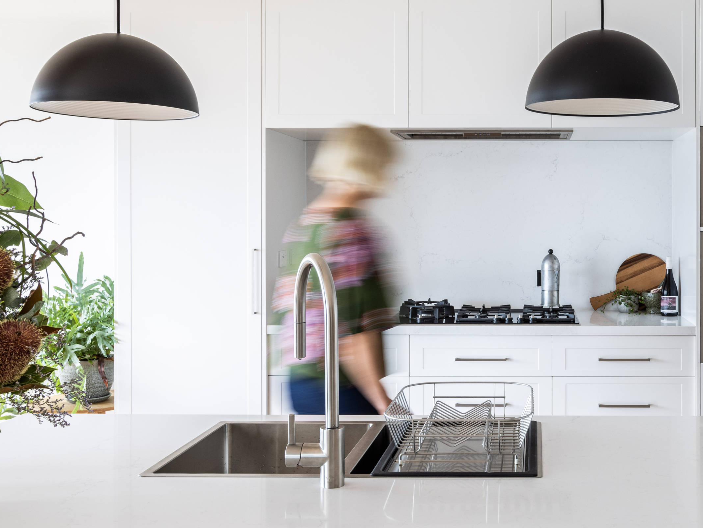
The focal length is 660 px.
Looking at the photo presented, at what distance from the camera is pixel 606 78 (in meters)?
1.58

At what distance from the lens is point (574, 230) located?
3.42 m

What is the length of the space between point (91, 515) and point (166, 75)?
95 cm

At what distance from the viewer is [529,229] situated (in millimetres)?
3445

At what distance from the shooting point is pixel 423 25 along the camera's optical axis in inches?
115

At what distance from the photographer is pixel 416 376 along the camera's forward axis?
289 centimetres

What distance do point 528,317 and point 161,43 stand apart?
2067 mm

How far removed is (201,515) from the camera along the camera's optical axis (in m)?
1.00

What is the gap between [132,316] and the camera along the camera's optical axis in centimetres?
301

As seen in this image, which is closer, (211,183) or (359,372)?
(359,372)

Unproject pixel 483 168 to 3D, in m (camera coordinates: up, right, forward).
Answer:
(0.50, 0.69, 3.45)

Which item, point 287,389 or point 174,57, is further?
point 174,57

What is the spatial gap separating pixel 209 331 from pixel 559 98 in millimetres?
1911

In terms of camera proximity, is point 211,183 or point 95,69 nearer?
point 95,69

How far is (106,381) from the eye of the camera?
343cm

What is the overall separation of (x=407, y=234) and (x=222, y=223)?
103 cm

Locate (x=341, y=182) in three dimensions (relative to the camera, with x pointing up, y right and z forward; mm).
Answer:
(271, -34, 2199)

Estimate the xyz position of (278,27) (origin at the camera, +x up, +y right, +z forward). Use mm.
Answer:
(1054, -324, 2942)

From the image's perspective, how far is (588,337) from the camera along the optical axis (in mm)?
2850

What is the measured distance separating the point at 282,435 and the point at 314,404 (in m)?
0.67

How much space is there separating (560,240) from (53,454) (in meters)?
2.74

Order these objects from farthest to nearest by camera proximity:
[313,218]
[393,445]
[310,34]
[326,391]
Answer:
[310,34]
[313,218]
[393,445]
[326,391]

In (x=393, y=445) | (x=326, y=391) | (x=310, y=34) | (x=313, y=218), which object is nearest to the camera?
(x=326, y=391)
